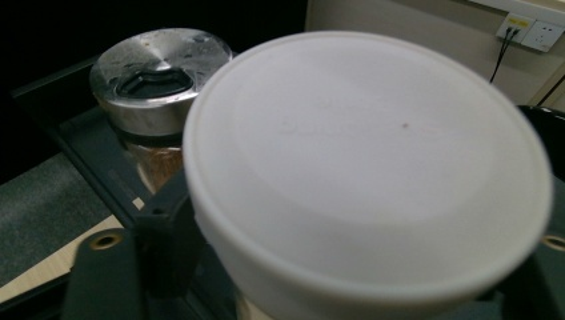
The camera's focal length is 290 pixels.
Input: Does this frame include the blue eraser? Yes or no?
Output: no
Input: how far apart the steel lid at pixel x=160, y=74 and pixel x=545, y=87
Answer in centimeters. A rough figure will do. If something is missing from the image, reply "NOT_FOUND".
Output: around 154cm
